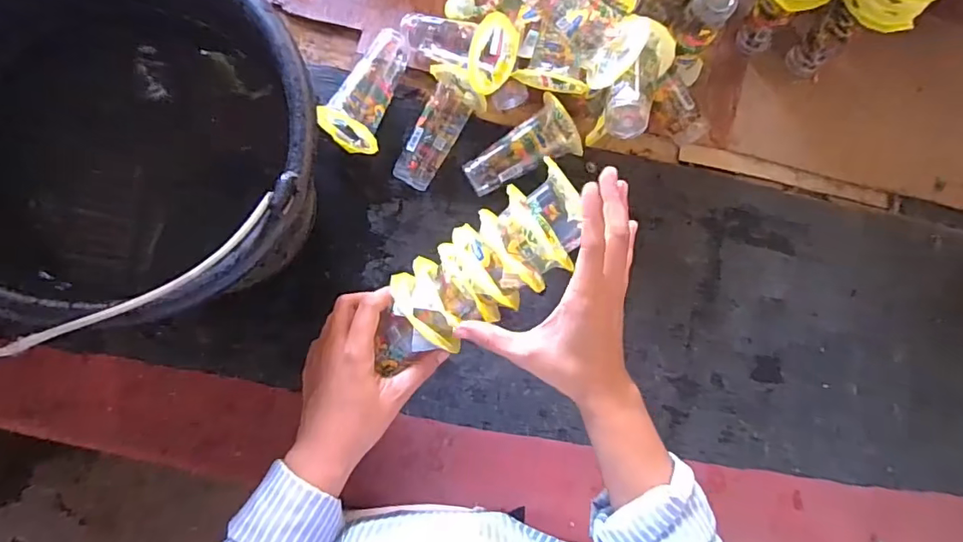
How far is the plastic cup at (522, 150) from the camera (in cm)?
56.3
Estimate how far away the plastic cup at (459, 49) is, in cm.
55.7
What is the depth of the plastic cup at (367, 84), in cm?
56.0
